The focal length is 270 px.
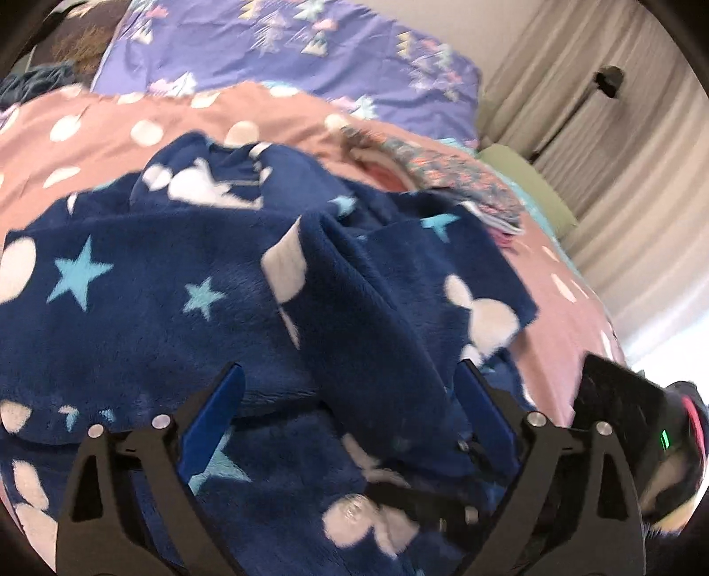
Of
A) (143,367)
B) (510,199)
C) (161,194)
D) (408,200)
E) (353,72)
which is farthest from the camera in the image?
(353,72)

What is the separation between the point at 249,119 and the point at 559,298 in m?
0.647

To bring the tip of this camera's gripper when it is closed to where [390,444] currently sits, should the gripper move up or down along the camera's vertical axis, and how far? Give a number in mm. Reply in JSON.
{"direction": "down", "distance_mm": 39}

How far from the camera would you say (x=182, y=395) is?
107 mm

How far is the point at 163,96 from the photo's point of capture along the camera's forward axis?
0.387 m

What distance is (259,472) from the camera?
0.099 m

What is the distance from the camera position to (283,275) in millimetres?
139

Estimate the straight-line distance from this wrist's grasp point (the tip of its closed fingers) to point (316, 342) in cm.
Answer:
1.9

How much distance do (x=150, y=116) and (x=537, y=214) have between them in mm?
1134

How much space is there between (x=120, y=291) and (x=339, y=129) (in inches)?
19.50

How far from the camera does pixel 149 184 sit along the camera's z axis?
14.5 cm

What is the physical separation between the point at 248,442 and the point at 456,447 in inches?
3.97

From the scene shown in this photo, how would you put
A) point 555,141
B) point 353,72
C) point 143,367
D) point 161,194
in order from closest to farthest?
point 143,367
point 161,194
point 353,72
point 555,141

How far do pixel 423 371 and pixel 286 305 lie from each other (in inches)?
2.98

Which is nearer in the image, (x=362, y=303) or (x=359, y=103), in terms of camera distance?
(x=362, y=303)

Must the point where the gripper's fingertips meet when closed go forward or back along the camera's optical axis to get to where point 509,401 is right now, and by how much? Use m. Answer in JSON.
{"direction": "back", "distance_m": 0.055}

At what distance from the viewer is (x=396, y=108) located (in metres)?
0.836

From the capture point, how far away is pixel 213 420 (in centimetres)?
7.6

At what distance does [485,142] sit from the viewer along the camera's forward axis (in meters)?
1.175

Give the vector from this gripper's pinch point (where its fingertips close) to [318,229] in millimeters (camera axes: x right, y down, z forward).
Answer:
(-16, -64, 2)

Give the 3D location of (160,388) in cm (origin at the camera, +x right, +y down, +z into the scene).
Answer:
(-9.5, 5.0, 10.4)

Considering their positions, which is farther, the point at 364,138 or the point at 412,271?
the point at 364,138

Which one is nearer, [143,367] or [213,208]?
[143,367]

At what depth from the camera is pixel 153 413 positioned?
3.74 inches

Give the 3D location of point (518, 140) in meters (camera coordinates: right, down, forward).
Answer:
(0.855, -0.766, 1.064)

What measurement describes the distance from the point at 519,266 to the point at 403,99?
828 millimetres

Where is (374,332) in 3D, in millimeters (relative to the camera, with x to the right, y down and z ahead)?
(10, 19, 119)
